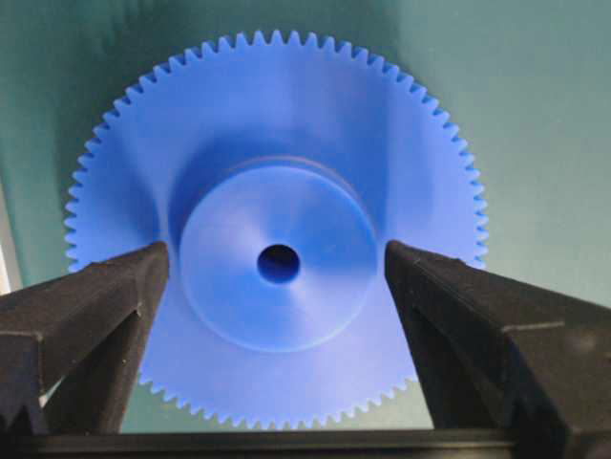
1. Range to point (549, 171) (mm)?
roughly 191 millimeters
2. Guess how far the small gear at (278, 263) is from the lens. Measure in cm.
roughly 17.8 centimeters
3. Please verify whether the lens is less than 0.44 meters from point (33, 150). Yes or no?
yes
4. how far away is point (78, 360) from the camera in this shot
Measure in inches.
roughly 4.4 inches
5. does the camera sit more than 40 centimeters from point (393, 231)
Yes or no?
no
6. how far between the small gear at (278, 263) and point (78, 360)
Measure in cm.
roughly 7.6 centimeters
